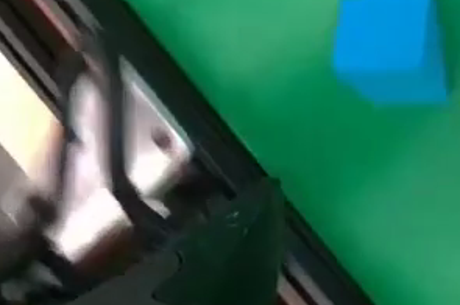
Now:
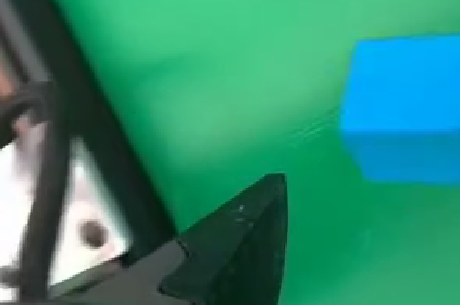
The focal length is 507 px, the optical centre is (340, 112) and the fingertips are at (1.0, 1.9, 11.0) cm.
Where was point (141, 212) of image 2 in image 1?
[197, 119]
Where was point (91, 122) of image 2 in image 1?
[135, 44]
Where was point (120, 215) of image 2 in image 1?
[181, 124]
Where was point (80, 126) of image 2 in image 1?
[127, 50]
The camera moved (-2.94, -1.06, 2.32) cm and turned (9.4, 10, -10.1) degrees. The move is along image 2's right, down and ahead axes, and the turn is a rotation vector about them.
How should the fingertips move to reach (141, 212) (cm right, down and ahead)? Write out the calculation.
Same point in image 1: (197, 119)
Lens distortion: small
Corrected for the turn = (197, 119) rotated by (-9.4, -10, 10.1) degrees = (87, 171)
Disparity in x = 87 − 141 = -54 px
Pixels from centre = 87 − 340 = -253 px
Depth = (focal length × move right − pixels from centre × move ahead) / disparity = (507 × (-2.94) − (-253) × 2.32) / (-54) = (-1490.58 − (-586.96)) / (-54) = -903.62 / (-54) = 16.7 cm
Right of the camera = (x − centre x) × depth / focal length = (141 − 340) × 16.7 / 507 = -6.6 cm
Down from the camera = (y − centre y) × depth / focal length = (212 − 112) × 16.7 / 507 = 3.3 cm
Offset = (right, down, depth) − fingertips = (-6.6, 3.3, 16.7) − (1.0, 1.9, 11.0) = (-7.6, 1.4, 5.7) cm
Between the fingers? no
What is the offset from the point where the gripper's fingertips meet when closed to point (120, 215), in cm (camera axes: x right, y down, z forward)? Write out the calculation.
Same point in image 1: (181, 124)
Lens distortion: small
Corrected for the turn = (181, 124) rotated by (-9.4, -10, 10.1) degrees = (67, 173)
Disparity in x = 67 − 120 = -53 px
Pixels from centre = 67 − 340 = -273 px
Depth = (focal length × move right − pixels from centre × move ahead) / disparity = (507 × (-2.94) − (-273) × 2.32) / (-53) = (-1490.58 − (-633.36)) / (-53) = -857.22 / (-53) = 16.2 cm
Right of the camera = (x − centre x) × depth / focal length = (120 − 340) × 16.2 / 507 = -7.0 cm
Down from the camera = (y − centre y) × depth / focal length = (215 − 112) × 16.2 / 507 = 3.3 cm
Offset = (right, down, depth) − fingertips = (-7.0, 3.3, 16.2) − (1.0, 1.9, 11.0) = (-8.0, 1.4, 5.2) cm
Between the fingers? no
